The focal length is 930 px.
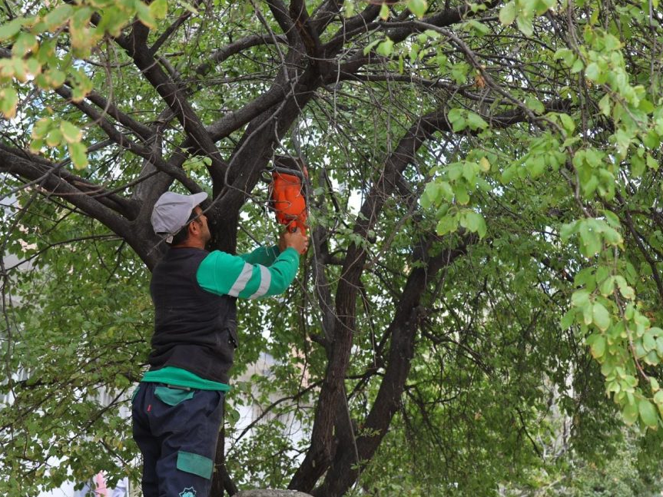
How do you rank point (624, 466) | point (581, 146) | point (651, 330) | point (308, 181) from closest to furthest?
point (651, 330) < point (581, 146) < point (308, 181) < point (624, 466)

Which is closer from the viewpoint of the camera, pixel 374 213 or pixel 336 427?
pixel 374 213

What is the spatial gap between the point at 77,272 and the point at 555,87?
5.62 metres

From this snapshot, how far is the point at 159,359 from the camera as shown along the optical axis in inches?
190

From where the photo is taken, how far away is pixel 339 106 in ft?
28.1

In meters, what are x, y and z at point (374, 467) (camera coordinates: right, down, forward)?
(0.46, 2.34, 9.95)

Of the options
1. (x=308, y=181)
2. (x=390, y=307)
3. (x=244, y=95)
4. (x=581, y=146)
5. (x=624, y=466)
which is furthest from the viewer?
(x=624, y=466)

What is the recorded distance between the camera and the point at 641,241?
578cm

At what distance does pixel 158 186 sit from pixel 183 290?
6.41ft

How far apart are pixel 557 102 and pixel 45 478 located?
17.1ft

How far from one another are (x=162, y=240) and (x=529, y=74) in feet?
9.36

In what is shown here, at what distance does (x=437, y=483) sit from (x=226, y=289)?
6111 mm

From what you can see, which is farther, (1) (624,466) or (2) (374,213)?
(1) (624,466)

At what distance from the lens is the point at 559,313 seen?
352 inches

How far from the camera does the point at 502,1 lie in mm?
5489

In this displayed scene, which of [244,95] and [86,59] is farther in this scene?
[244,95]

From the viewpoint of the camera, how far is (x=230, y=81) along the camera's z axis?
6.23 m

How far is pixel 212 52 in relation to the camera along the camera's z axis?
7654 mm

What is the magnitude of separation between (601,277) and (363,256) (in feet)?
13.8

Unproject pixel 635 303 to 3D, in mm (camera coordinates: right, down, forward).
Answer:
(1215, 218, 3684)

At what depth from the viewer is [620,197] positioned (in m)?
5.13

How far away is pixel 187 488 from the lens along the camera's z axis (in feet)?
14.4

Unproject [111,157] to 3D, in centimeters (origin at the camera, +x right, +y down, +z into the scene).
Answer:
(-190, -79, 814)
